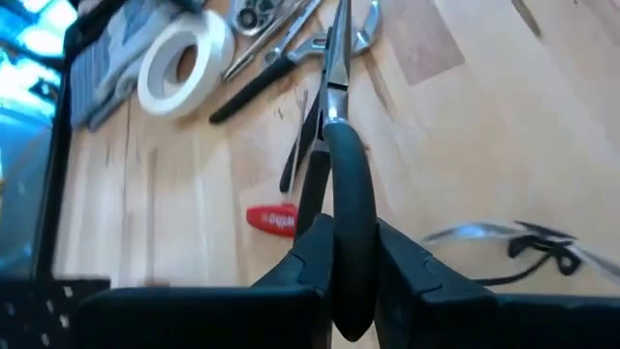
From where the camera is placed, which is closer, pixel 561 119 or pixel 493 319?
pixel 493 319

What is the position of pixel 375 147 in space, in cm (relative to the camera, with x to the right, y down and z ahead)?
(5.0, -2.4, 25.0)

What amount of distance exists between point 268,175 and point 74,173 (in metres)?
0.367

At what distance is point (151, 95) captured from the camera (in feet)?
1.166

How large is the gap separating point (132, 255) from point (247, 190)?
0.553 feet

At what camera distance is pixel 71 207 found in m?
0.444

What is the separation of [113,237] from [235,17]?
29.7cm

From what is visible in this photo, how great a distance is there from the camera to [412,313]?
0.062m

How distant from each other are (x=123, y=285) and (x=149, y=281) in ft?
0.141

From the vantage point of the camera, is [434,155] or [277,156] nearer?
[434,155]

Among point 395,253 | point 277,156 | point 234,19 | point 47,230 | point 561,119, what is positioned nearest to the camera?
point 395,253

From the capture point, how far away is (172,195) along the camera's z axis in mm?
347

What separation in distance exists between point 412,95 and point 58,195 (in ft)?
1.701

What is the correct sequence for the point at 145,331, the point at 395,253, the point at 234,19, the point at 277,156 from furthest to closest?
1. the point at 234,19
2. the point at 277,156
3. the point at 395,253
4. the point at 145,331

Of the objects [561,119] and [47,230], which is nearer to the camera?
[561,119]

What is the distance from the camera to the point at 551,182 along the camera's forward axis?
0.619 ft

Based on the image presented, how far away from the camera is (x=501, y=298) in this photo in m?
0.036

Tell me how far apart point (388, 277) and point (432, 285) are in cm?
1.6

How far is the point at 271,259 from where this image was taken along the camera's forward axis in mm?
265

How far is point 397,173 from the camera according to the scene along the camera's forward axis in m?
0.235

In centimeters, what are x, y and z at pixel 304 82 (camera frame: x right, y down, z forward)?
(-0.8, -9.2, 30.3)

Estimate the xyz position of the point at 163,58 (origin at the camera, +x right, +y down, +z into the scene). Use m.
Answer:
(-0.183, -0.145, 0.380)

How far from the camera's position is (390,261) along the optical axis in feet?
0.240
